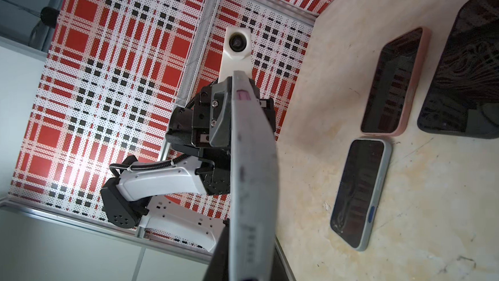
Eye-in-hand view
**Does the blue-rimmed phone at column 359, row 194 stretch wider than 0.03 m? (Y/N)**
Y

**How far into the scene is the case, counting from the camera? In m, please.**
around 0.053 m

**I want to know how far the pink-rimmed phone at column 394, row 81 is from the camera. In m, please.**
around 0.286 m

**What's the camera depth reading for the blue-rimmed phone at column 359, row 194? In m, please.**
around 0.285 m

